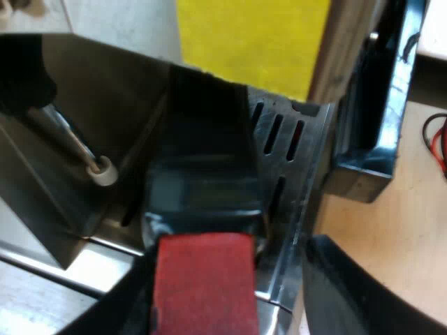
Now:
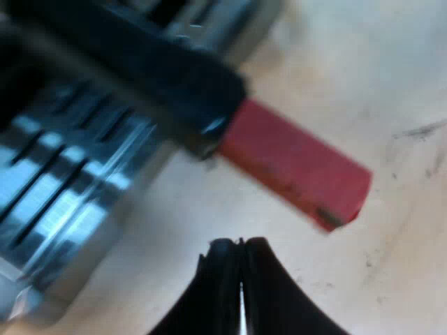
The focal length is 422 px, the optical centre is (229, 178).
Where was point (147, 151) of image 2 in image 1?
[328, 161]
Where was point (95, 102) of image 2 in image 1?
[270, 133]
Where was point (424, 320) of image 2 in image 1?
out of view
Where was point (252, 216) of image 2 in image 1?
[421, 210]
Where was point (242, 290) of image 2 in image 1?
on the gripper
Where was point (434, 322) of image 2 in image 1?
out of view
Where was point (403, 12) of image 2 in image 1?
out of view
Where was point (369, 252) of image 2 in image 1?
out of view
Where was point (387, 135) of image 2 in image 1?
out of view
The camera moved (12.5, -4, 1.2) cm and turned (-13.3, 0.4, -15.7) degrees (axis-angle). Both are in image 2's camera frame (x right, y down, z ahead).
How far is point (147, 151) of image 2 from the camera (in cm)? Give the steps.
Match in image 1: (328, 161)
Lens distortion: small
Without the rotation = (328, 161) rotated by (13.3, -0.4, 15.7) degrees = (342, 90)
Disparity in x = 342 - 147 = 195 px
Pixels from centre = 342 - 229 = 113 px
Depth = (focal length · move right - pixels from centre · move ahead) / disparity = (422 · 12.5 - 113 · 1.2) / 195 = (5275 - 135.6) / 195 = 5139.4 / 195 = 26.4 cm
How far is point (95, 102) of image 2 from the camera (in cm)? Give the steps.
Match in image 1: (270, 133)
Lens distortion: small
Without the rotation = (270, 133) rotated by (13.3, -0.4, 15.7) degrees = (294, 44)
Disparity in x = 294 - 95 = 199 px
Pixels from centre = 294 - 229 = 65 px
Depth = (focal length · move right - pixels from centre · move ahead) / disparity = (422 · 12.5 - 65 · 1.2) / 199 = (5275 - 78) / 199 = 5197 / 199 = 26.1 cm
